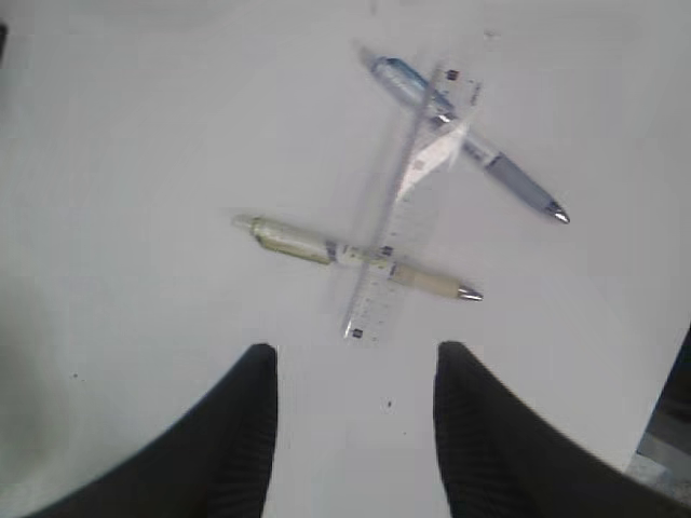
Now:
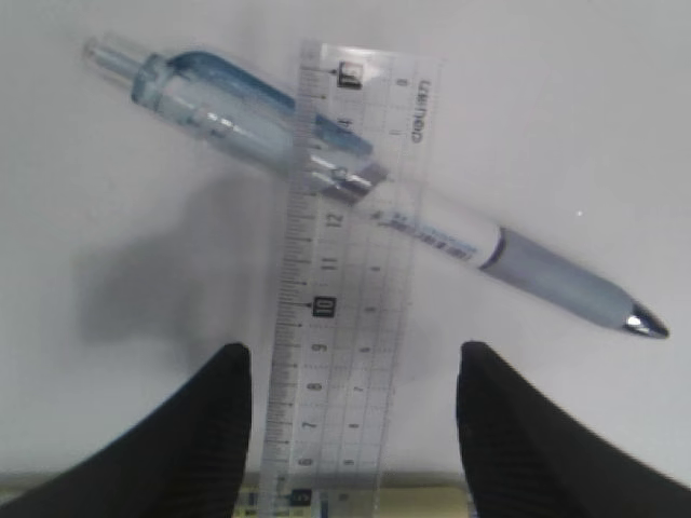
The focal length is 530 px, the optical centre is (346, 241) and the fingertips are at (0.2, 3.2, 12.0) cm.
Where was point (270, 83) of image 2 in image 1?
[421, 74]
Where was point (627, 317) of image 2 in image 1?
[547, 204]
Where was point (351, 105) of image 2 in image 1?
[449, 86]
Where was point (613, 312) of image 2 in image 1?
[541, 201]
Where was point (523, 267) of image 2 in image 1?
[504, 168]
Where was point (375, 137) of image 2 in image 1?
[455, 101]
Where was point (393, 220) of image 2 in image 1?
[454, 136]
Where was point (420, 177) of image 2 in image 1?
[469, 121]
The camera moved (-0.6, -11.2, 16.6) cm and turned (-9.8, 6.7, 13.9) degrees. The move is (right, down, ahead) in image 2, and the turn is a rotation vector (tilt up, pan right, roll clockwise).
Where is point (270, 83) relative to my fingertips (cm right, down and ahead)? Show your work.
Match in image 1: (421, 74)
Lens distortion: small
With the camera's turn undone = (421, 74) rotated by (9.8, -6.7, -13.9) degrees = (306, -37)
Parallax in y = -37 - 83 = -120 px
Pixels from centre = -37 - 241 = -278 px
Depth = (focal length * move down - pixels from centre * move ahead) / parallax = (530 * (-11.2) - (-278) * 16.6) / (-120) = (-5936 - (-4614.8)) / (-120) = -1321.2 / (-120) = 11.0 cm
Right of the camera = (x - centre x) * depth / focal length = (270 - 346) * 11.0 / 530 = -1.6 cm
Down from the camera = (y - centre y) * depth / focal length = (83 - 241) * 11.0 / 530 = -3.3 cm
Offset = (right, down, depth) - fingertips = (-1.6, -3.3, 11.0) - (0.2, 3.2, 12.0) = (-1.8, -6.5, -1.0) cm
Between the fingers? no
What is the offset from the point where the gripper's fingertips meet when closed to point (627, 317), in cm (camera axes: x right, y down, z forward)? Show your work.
Match in image 1: (547, 204)
Lens distortion: small
With the camera's turn undone = (547, 204) rotated by (9.8, -6.7, -13.9) degrees = (459, 74)
Parallax in y = 74 - 317 = -243 px
Pixels from centre = 74 - 241 = -167 px
Depth = (focal length * move down - pixels from centre * move ahead) / parallax = (530 * (-11.2) - (-167) * 16.6) / (-243) = (-5936 - (-2772.2)) / (-243) = -3163.8 / (-243) = 13.0 cm
Right of the camera = (x - centre x) * depth / focal length = (627 - 346) * 13.0 / 530 = 6.9 cm
Down from the camera = (y - centre y) * depth / focal length = (317 - 241) * 13.0 / 530 = 1.9 cm
Offset = (right, down, depth) - fingertips = (6.9, 1.9, 13.0) - (0.2, 3.2, 12.0) = (6.7, -1.3, 1.0) cm
Between the fingers? no
